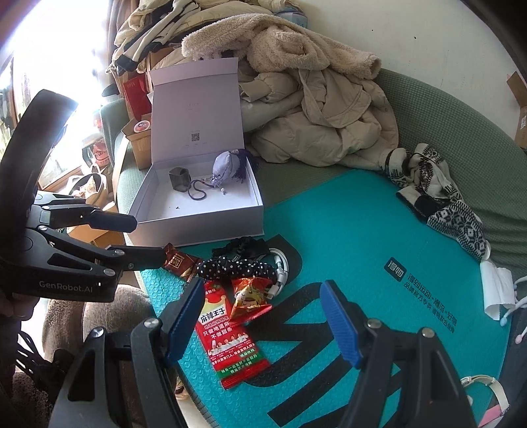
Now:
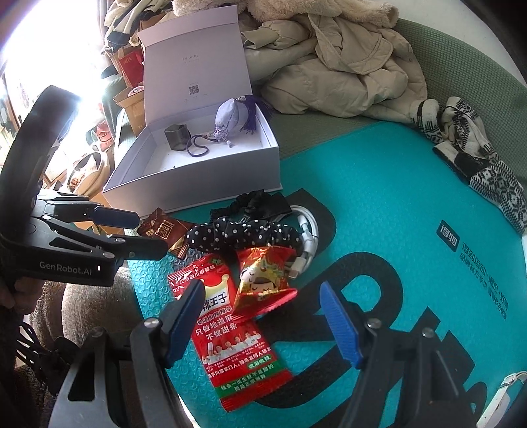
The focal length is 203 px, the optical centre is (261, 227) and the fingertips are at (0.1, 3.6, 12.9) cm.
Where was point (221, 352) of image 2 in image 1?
[221, 347]
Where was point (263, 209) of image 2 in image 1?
[250, 251]
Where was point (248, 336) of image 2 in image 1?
[239, 335]
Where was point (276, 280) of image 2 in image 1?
[259, 299]
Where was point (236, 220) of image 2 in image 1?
[231, 258]
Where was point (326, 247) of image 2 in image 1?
[293, 279]
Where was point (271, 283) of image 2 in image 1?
[255, 301]
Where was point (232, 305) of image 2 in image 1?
[229, 315]
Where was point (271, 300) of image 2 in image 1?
[255, 311]
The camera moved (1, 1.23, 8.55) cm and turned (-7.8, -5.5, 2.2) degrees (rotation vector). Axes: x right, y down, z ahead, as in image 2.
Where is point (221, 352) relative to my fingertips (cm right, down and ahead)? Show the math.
Match in image 1: (221, 347)
Lens distortion: too large to triangulate
Depth by eye ≈ 13.1 cm
Right of the camera ≈ -3.1 cm
Down from the camera ≈ 9.5 cm
From the fingertips = (right, down, depth) - fingertips = (-3.1, 9.5, 13.1) - (0.1, 3.6, 12.9) = (-3.2, 5.9, 0.2) cm
Between the fingers? no
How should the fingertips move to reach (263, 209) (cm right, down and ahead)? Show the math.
Match in image 1: (250, 251)
Lens distortion: small
Corrected for the turn = (250, 251) rotated by (7.8, 5.5, -2.2) degrees = (270, 223)
Shift in y = 223 - 209 = 14 px
Pixels from centre = 223 - 227 = -4 px
Depth = (focal length · move down - pixels from centre · move ahead) / shift = (203 · 1.23 - (-4) · 8.55) / 14 = (249.69 - (-34.2)) / 14 = 283.89 / 14 = 20.3 cm
Right of the camera = (x - centre x) · depth / focal length = (263 - 261) · 20.3 / 203 = 0.2 cm
Down from the camera = (y - centre y) · depth / focal length = (209 - 227) · 20.3 / 203 = -1.8 cm
From the fingertips = (right, down, depth) - fingertips = (0.2, -1.8, 20.3) - (0.1, 3.6, 12.9) = (0.1, -5.4, 7.4) cm
Between the fingers? no
